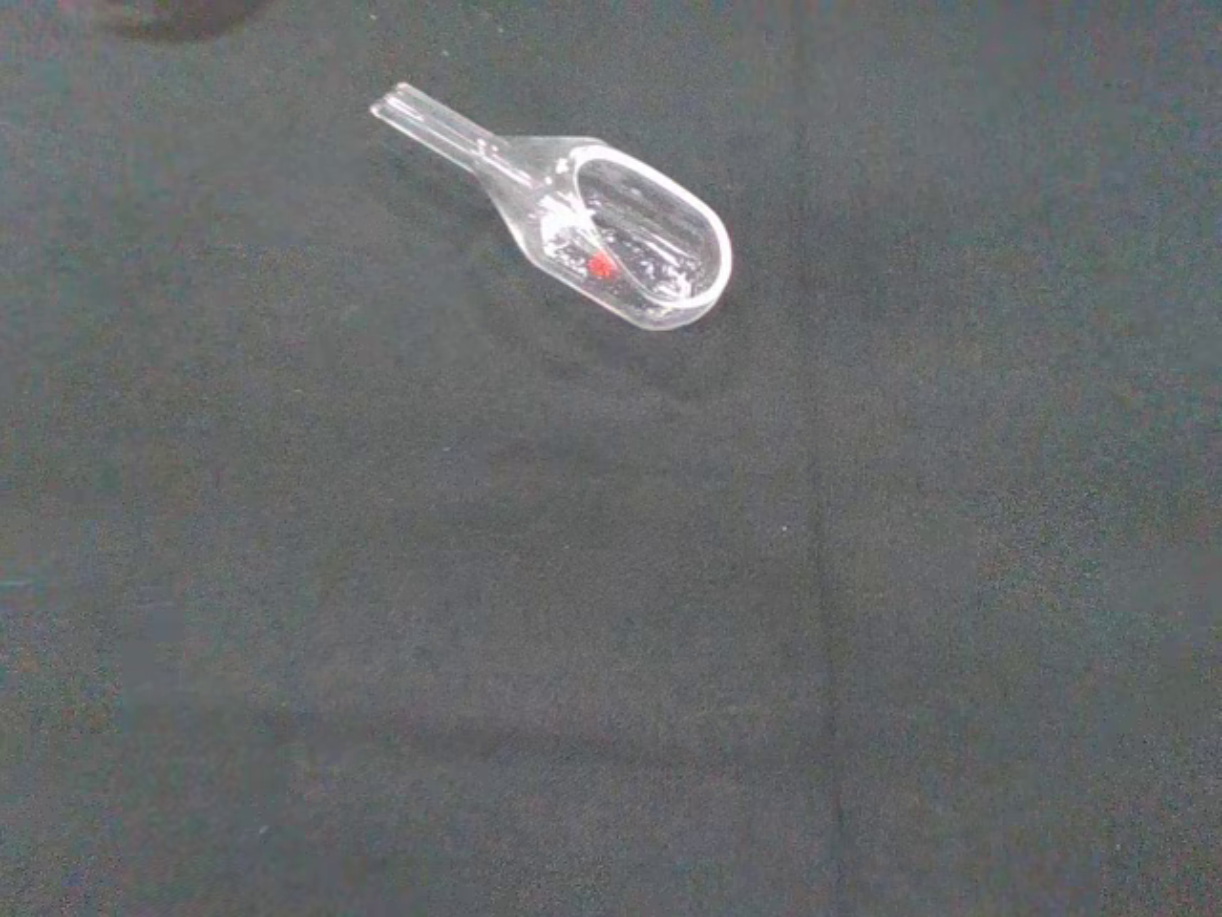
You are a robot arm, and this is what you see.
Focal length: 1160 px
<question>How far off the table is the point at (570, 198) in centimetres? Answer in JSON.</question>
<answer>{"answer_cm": 2.1}</answer>
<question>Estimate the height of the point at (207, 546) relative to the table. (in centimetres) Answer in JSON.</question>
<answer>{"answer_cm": 0.0}</answer>
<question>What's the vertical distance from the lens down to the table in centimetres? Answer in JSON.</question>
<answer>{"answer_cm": 25.3}</answer>
